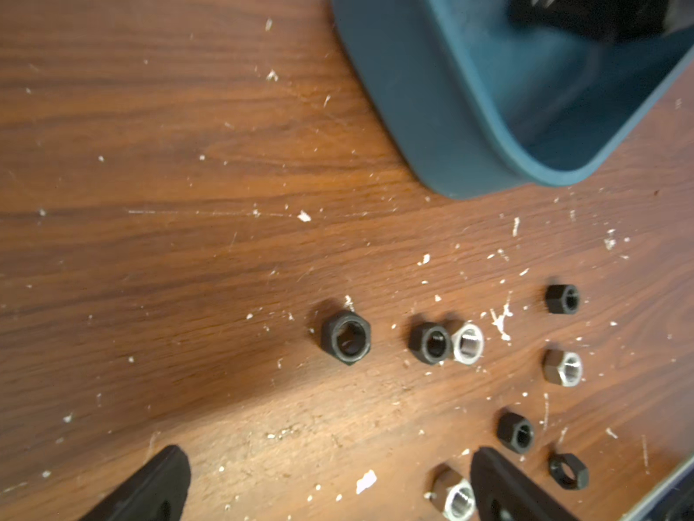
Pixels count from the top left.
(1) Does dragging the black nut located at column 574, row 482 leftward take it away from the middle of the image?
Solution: No.
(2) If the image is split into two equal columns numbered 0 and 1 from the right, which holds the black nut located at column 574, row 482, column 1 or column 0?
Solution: Column 0.
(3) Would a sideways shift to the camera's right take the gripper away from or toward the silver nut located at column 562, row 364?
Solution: Toward.
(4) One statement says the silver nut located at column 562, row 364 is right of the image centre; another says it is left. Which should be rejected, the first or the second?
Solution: The second.
